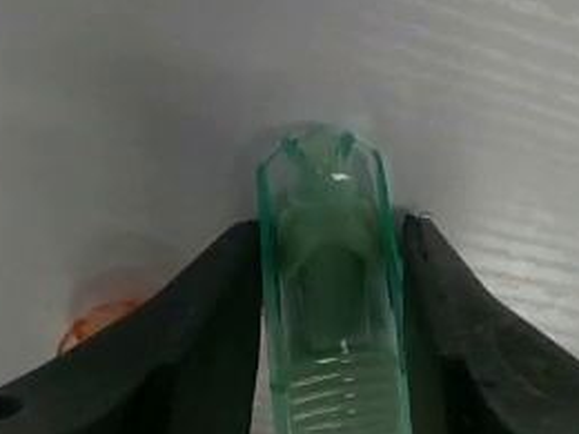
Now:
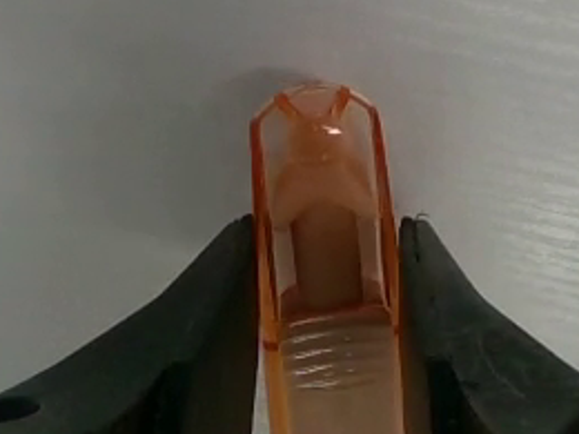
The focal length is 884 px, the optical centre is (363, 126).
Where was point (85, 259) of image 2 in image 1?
out of view
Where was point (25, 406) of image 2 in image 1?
on the gripper
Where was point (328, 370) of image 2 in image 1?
moved
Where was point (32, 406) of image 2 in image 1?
on the gripper
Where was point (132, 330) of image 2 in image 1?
on the gripper
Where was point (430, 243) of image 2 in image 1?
on the gripper
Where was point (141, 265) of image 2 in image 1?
out of view
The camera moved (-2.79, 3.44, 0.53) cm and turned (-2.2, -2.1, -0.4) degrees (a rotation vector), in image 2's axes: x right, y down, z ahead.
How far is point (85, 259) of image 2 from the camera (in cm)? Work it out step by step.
Same point in image 1: out of view, so can't triangulate
Depth by eye ~ 15.9 cm
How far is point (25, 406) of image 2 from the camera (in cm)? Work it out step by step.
Same point in image 1: it moves with the camera, so can't triangulate
Depth by eye ~ 7.5 cm
